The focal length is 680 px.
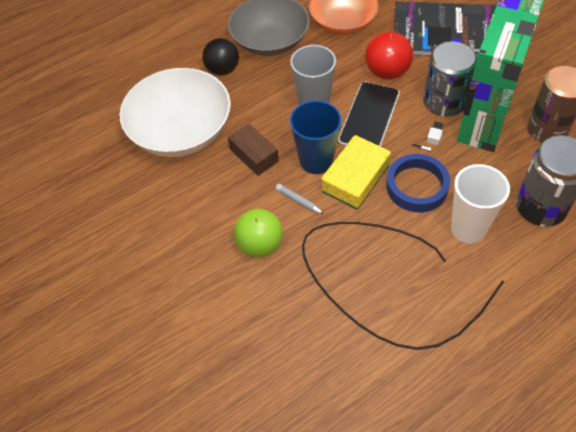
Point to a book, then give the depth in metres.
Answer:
(442, 24), 1.268 metres

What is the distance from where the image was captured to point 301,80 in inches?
43.02

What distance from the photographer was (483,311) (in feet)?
3.165

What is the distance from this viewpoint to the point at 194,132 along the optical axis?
1164mm

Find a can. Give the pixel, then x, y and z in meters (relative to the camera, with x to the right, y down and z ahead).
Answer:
[558,103], at (0.411, -0.172, 1.035)

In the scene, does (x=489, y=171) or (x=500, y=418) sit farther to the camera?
(x=489, y=171)

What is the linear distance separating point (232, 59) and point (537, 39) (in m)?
0.566

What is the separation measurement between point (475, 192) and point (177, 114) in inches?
20.69

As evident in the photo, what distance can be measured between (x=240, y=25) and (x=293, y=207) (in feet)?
1.361

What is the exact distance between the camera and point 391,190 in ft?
3.472

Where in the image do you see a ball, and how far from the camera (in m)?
[220,56], 1.187 m

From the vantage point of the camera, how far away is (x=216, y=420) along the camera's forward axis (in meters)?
0.902

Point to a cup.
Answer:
(480, 193)

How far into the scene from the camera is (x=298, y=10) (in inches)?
50.05

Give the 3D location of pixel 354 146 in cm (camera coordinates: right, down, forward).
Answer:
(10.6, -11.1, 108.7)

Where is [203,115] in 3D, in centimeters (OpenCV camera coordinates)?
(-14.9, -17.6, 118.1)

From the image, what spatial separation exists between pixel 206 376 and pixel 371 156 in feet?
1.376

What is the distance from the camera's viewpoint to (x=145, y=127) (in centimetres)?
116.3

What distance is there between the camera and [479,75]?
3.265 ft
